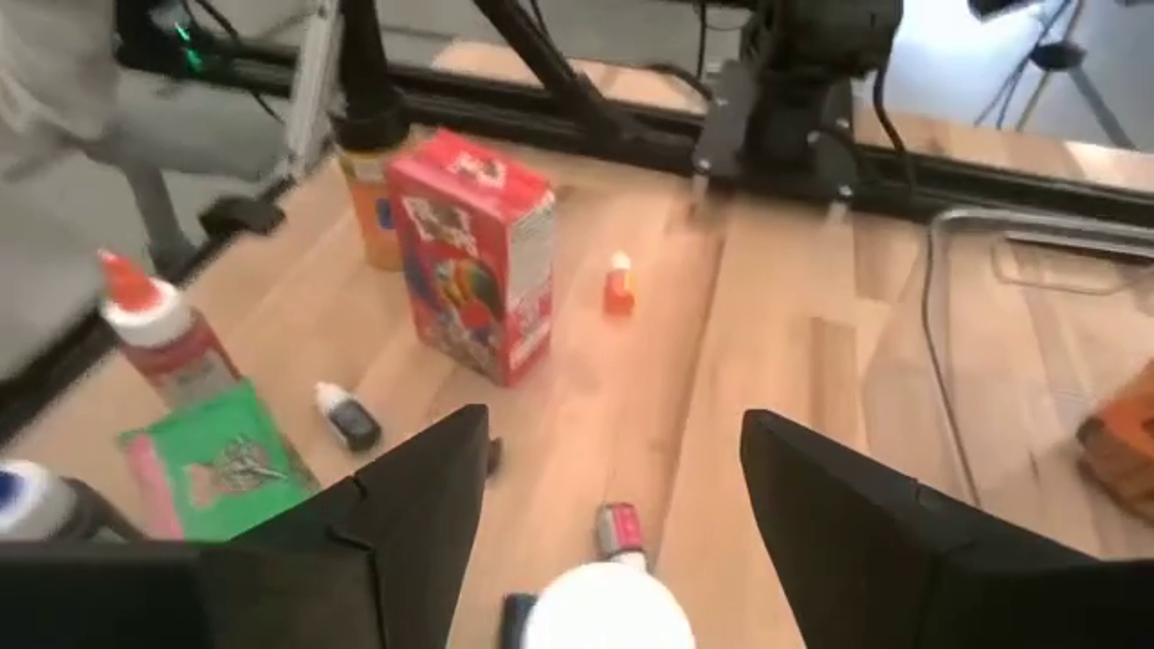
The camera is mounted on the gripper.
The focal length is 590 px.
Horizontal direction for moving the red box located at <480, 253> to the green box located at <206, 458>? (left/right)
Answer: Left.
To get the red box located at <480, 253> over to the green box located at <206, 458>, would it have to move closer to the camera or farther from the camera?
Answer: Closer.
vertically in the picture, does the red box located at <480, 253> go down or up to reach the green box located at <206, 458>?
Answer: Down.
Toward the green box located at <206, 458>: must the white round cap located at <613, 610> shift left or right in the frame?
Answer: Left.
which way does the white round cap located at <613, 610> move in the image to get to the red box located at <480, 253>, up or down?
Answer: Up.
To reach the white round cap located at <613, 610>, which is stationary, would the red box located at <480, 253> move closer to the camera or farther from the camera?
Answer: Closer.
